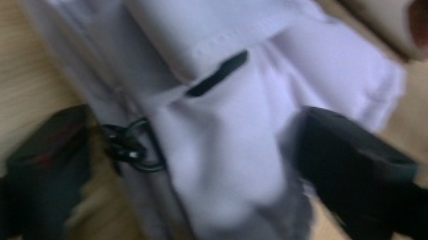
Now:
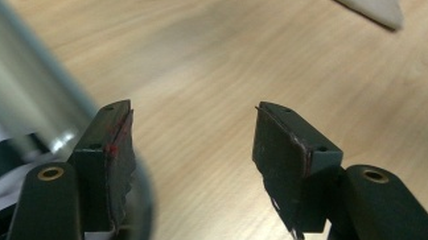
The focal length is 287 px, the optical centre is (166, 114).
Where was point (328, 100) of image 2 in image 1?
hidden
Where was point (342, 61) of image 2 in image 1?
hidden
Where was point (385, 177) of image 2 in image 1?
on the gripper
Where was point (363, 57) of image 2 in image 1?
hidden
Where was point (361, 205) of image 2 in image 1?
on the gripper
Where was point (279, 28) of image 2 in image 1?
hidden
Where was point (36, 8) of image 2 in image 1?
out of view
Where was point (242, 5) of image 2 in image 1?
out of view
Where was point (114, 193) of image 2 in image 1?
on the gripper
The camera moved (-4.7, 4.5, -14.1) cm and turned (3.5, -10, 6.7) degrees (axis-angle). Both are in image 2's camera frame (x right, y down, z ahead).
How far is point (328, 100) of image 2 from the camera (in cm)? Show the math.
In image 1: hidden, so can't triangulate
Depth by eye ≈ 26.4 cm
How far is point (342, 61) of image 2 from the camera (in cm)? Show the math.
In image 1: hidden, so can't triangulate
Depth by eye ≈ 28.9 cm
